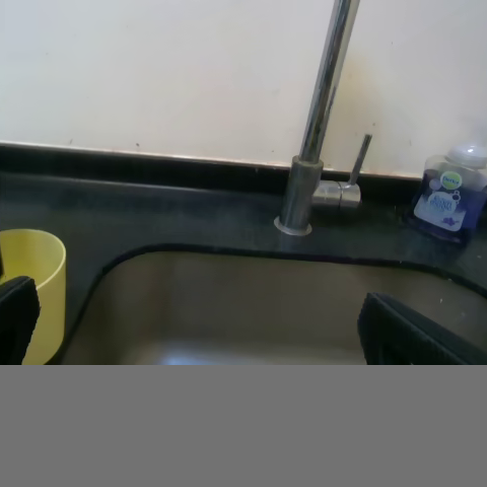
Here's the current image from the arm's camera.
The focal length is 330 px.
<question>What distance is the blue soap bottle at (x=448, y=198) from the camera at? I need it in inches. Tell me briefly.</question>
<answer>Around 16 in.</answer>
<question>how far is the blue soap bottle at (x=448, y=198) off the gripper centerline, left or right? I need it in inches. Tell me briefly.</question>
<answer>Roughly 12 in to the right.</answer>
